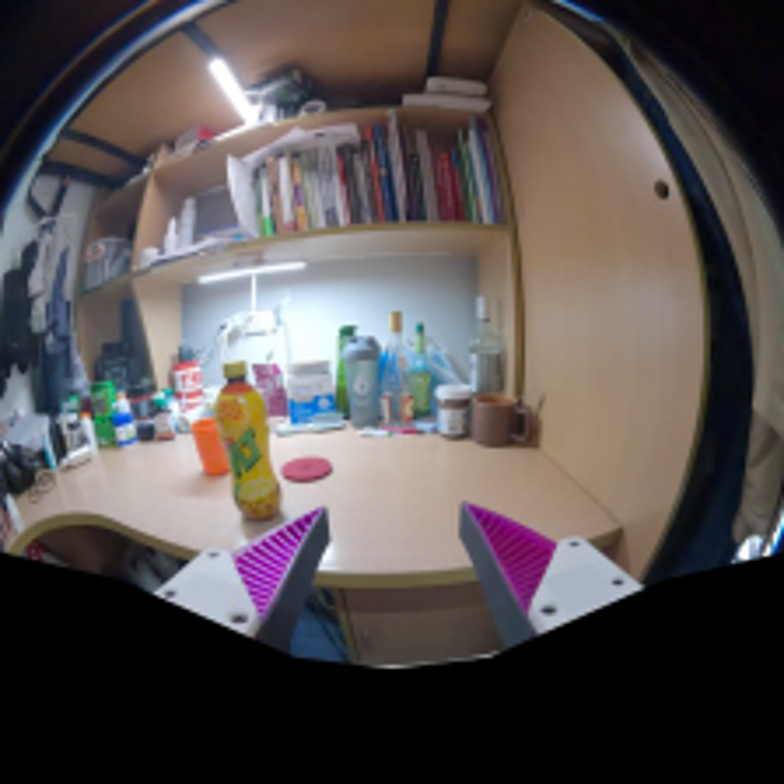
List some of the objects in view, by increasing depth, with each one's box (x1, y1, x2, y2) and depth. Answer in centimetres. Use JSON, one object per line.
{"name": "yellow drink bottle", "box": [217, 360, 280, 522], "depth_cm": 31.0}
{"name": "orange plastic cup", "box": [192, 416, 231, 476], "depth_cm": 46.1}
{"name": "red round coaster", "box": [280, 458, 332, 483], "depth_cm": 50.1}
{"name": "book", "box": [318, 147, 340, 228], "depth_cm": 58.4}
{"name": "brown mug", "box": [472, 396, 539, 448], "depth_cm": 58.5}
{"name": "clear glass bottle", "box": [469, 298, 504, 392], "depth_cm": 69.8}
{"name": "gray shaker bottle", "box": [343, 336, 382, 427], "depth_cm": 70.5}
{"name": "clear glass bottle", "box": [378, 312, 413, 424], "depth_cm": 72.3}
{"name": "green bottle", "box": [410, 322, 430, 416], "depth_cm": 76.5}

